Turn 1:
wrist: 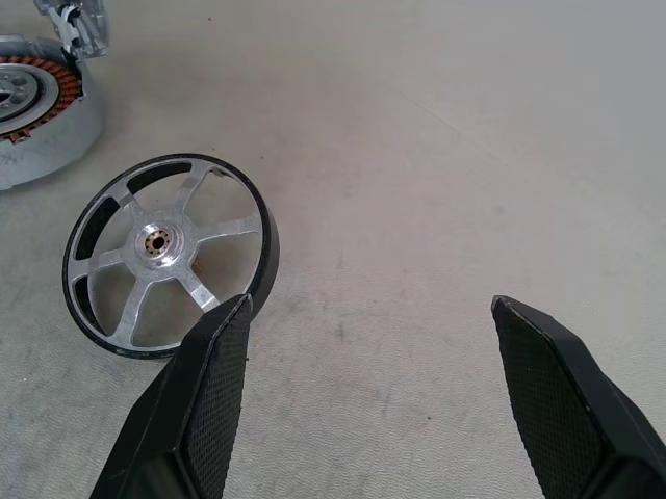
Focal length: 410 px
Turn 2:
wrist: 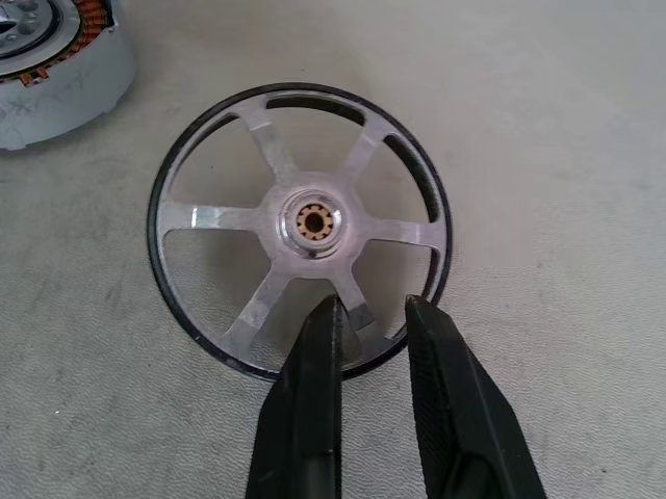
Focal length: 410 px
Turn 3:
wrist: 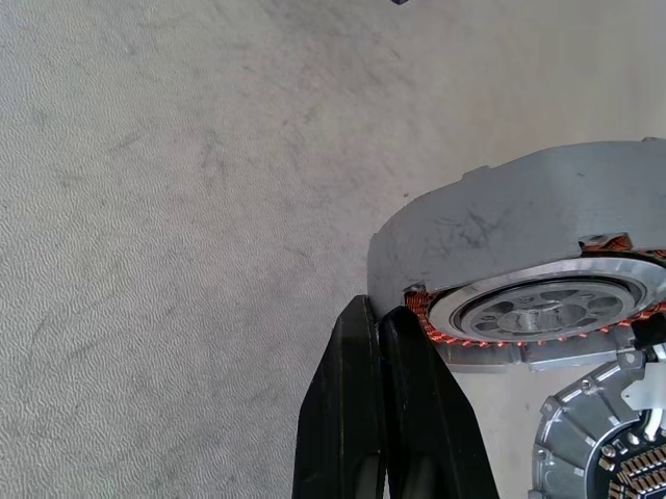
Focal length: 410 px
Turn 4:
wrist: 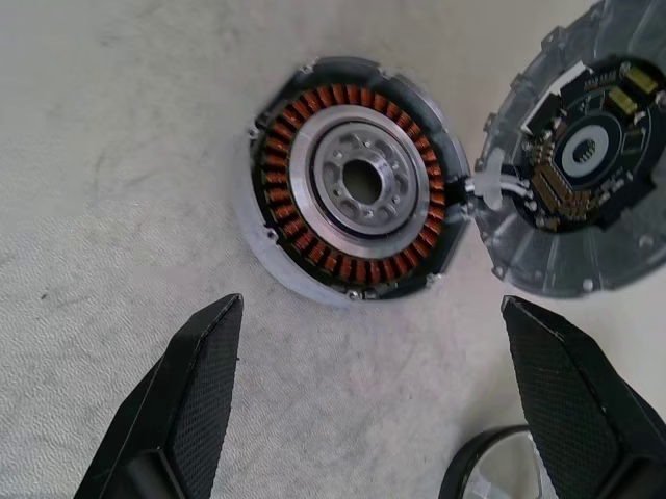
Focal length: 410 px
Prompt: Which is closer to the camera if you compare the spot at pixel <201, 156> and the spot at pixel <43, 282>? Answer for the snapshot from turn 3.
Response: the spot at pixel <43, 282>

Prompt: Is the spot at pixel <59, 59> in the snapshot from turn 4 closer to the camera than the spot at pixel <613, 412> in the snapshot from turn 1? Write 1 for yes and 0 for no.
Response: 0

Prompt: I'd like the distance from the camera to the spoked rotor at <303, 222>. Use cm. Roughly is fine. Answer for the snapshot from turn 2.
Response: roughly 10 cm

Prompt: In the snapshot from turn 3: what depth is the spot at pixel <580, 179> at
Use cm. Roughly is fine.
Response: roughly 6 cm

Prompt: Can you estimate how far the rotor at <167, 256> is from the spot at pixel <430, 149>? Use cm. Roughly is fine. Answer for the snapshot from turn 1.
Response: roughly 15 cm

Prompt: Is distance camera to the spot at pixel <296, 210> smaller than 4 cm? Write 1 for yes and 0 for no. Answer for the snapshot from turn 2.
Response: 0

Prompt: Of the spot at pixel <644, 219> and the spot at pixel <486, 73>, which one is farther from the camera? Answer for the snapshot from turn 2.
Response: the spot at pixel <486, 73>

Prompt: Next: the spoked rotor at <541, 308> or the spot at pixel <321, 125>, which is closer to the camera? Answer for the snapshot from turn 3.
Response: the spoked rotor at <541, 308>

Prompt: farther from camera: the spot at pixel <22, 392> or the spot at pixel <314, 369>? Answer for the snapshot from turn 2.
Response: the spot at pixel <22, 392>

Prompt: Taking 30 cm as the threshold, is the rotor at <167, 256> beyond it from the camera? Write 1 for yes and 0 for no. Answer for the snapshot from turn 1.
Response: 0

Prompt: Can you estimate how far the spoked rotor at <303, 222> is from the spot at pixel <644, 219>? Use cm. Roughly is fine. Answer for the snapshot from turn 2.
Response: roughly 14 cm

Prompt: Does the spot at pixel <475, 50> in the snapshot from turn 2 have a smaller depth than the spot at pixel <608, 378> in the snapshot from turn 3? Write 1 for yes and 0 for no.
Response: 0

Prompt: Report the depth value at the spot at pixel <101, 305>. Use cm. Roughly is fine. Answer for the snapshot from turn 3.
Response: roughly 12 cm

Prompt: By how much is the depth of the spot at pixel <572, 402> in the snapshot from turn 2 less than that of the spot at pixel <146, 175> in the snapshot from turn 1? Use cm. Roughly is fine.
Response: 5 cm

